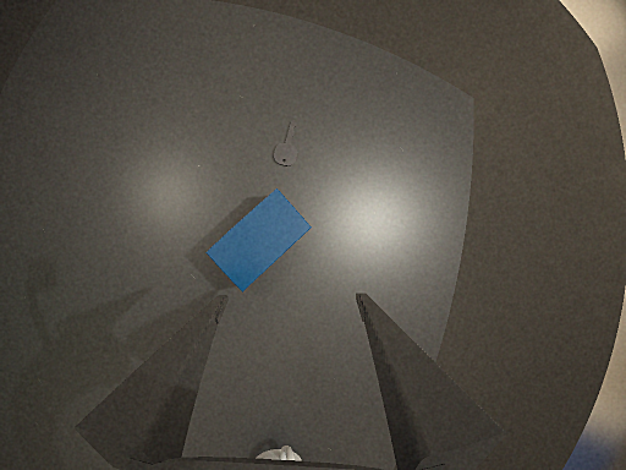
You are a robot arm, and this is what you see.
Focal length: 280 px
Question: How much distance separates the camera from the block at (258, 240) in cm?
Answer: 27.6 cm.

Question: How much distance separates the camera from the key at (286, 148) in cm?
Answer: 33.1 cm.

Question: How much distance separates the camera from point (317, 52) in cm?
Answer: 34.7 cm.

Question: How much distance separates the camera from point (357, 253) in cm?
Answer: 35.3 cm.

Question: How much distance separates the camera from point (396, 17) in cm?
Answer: 117.2 cm.

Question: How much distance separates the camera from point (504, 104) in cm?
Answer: 134.3 cm.

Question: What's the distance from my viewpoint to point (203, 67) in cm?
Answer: 30.9 cm.

